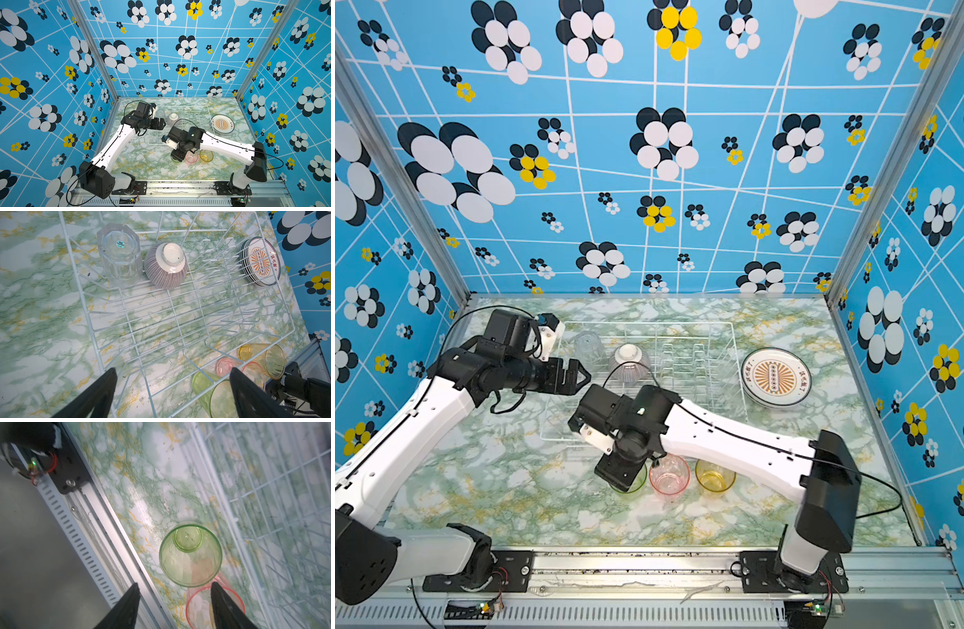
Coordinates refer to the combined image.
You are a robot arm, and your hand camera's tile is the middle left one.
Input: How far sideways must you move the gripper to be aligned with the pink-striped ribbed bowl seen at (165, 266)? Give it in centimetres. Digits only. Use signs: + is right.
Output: -1.2
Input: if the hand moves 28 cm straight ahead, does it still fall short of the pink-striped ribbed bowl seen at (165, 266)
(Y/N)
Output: N
